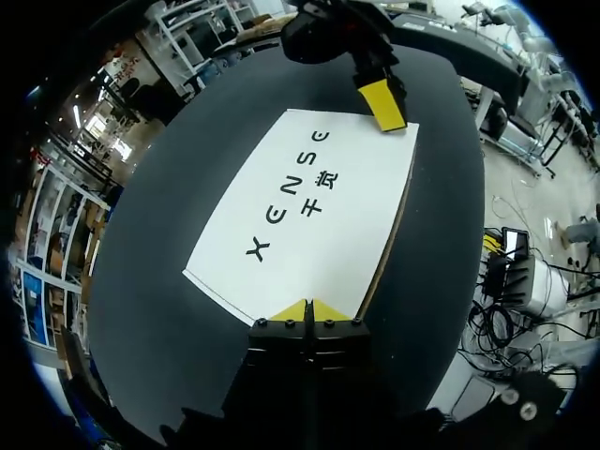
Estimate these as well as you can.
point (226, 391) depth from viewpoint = 5.5in
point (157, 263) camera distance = 8.7in
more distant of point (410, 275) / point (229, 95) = Point (229, 95)
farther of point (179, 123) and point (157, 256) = Point (179, 123)
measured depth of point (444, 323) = 4.8in
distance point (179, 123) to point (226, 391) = 22.4in
